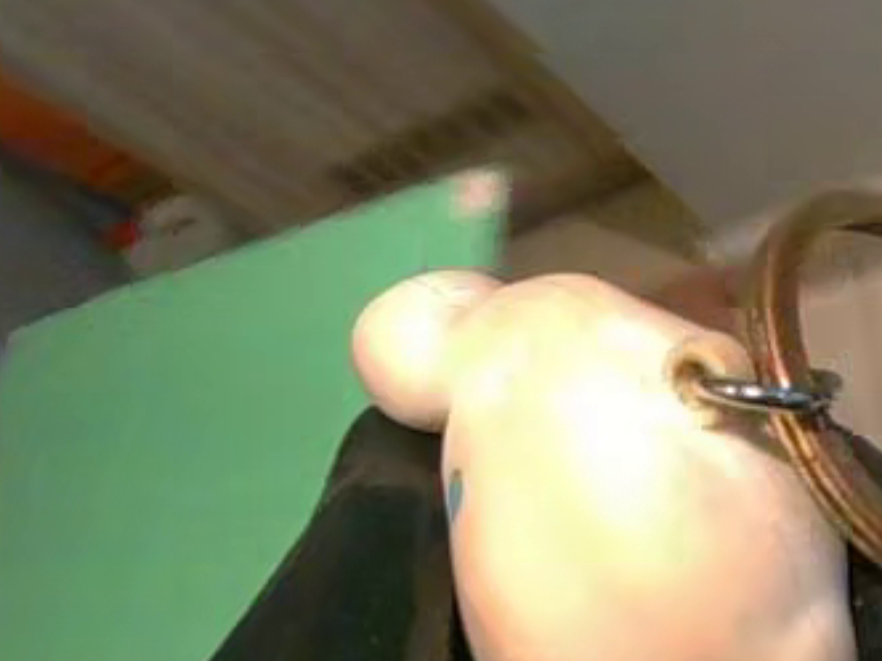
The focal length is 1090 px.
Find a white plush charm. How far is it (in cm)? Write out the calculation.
Location: (652, 587)
Endpoints: (473, 650), (818, 512)
Apparent size = √((818 - 473)² + (650 - 512)²) = 372 px
Physical size ≈ 2.3 cm
Depth = focal length × physical size / apparent size = 1090 × 2.3 / 372 = 6.7 cm
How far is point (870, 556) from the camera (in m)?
0.067
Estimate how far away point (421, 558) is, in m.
0.069
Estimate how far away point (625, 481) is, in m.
0.064
